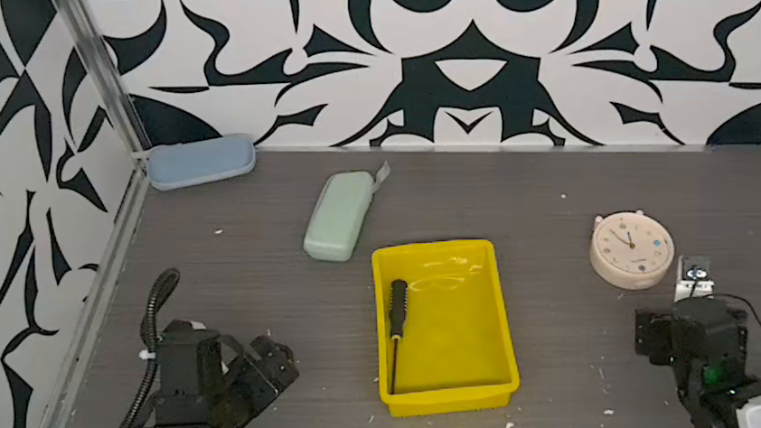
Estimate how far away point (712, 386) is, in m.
0.722
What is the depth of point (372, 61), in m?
1.136
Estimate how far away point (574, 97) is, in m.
1.200
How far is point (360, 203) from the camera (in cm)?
111.7
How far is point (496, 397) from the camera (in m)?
0.873
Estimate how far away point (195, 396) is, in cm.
66.5
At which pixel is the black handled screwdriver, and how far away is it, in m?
(399, 286), 1.026 m
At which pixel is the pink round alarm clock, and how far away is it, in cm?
(629, 248), 107.0 cm
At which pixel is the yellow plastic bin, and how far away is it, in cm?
(443, 327), 101.6 cm
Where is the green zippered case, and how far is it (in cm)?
(336, 224), 108.5 cm
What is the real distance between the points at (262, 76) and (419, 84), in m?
0.265
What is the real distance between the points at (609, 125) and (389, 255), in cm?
50.1
